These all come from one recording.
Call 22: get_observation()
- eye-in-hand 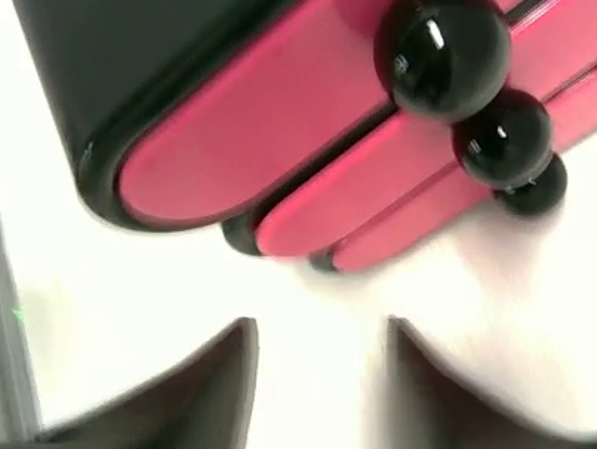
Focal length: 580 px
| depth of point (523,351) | 0.249 meters |
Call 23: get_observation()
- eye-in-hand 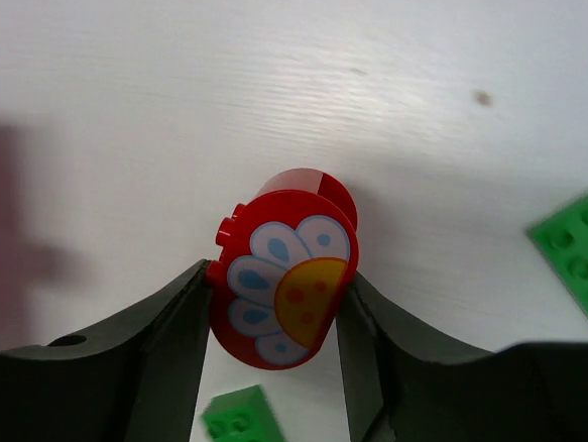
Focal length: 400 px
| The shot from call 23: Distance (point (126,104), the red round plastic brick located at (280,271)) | 0.139 meters |
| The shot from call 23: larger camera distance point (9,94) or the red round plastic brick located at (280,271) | point (9,94) |
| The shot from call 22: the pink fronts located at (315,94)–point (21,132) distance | 0.383 meters |
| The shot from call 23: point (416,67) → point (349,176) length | 0.055 meters |
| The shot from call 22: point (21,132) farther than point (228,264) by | 0.121 meters |
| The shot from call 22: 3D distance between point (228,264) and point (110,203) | 0.192 meters |
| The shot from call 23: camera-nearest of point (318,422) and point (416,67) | point (416,67) |
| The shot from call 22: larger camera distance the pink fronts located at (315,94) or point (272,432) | point (272,432) |
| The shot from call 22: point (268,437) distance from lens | 0.308 meters |
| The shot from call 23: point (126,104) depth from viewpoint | 0.202 meters |
